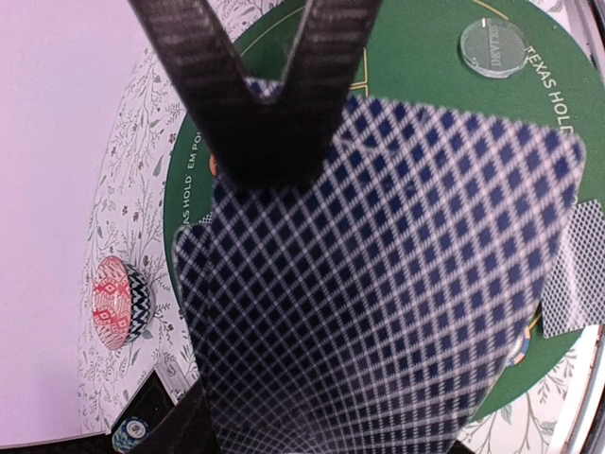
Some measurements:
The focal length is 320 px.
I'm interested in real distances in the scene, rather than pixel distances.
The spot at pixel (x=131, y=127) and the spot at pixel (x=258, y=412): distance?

About 54.9cm

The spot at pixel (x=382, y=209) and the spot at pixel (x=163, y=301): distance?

About 37.8cm

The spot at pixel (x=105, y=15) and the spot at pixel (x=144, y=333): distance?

About 59.6cm

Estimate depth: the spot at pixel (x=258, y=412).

About 6.9cm

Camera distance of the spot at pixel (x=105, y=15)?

About 47.1cm

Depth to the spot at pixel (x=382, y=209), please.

About 5.3cm

